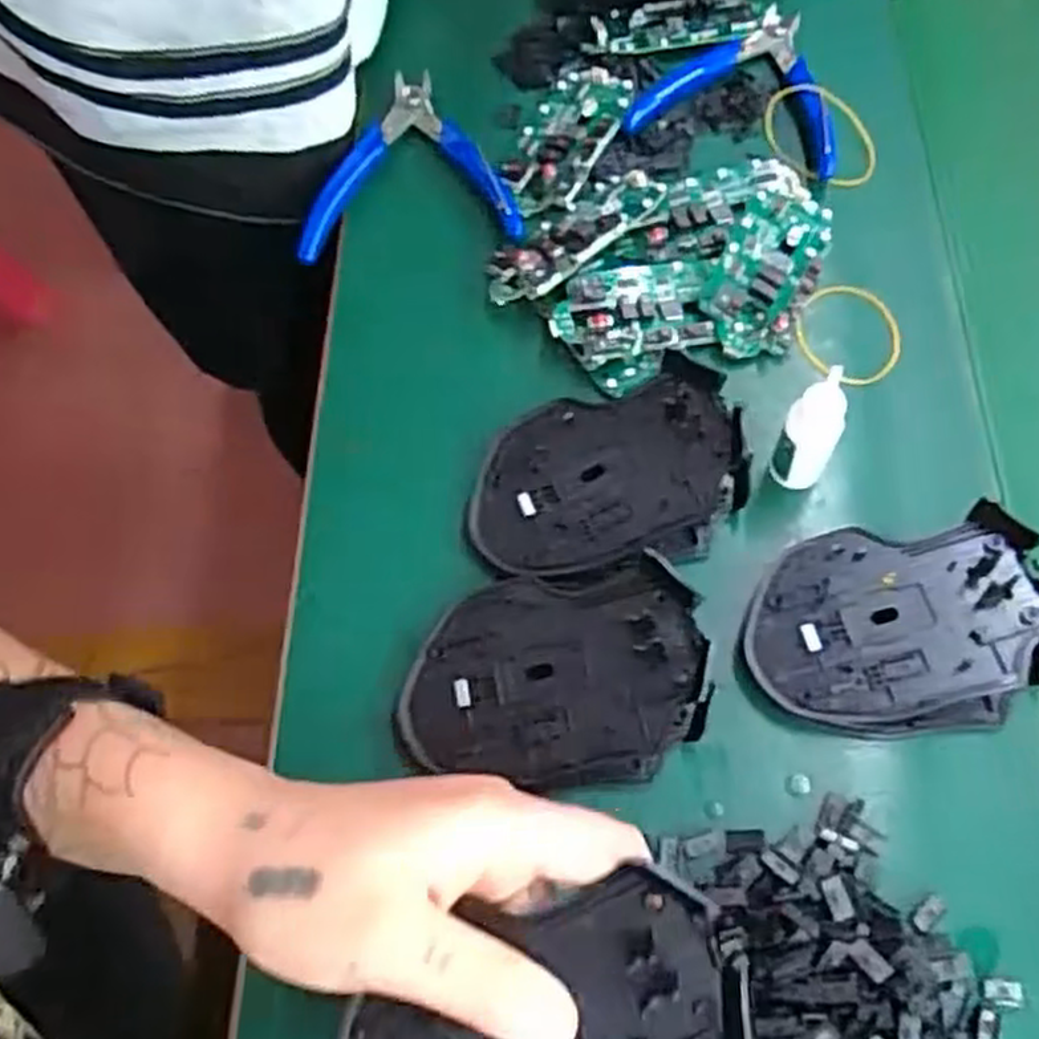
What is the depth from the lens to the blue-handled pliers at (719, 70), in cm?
50.6
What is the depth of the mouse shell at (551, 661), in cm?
35.0
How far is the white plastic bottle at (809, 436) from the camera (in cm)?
38.5
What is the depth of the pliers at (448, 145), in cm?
47.9
